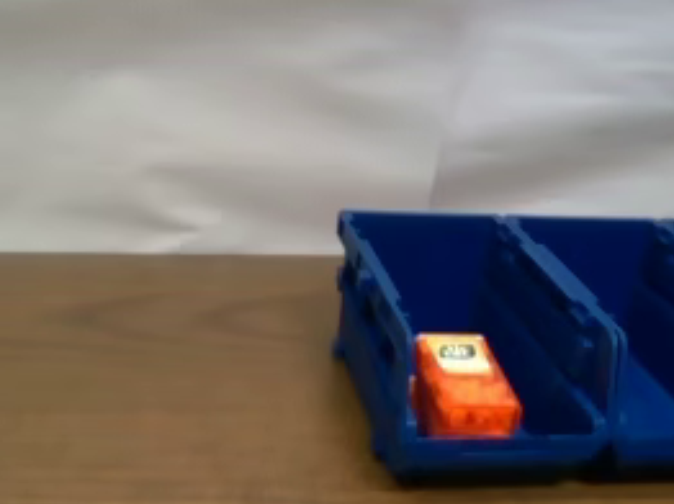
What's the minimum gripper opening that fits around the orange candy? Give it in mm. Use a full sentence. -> The width of the orange candy is 44 millimetres.
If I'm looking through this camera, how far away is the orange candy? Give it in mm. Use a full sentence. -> The range from the camera to the orange candy is 391 millimetres.
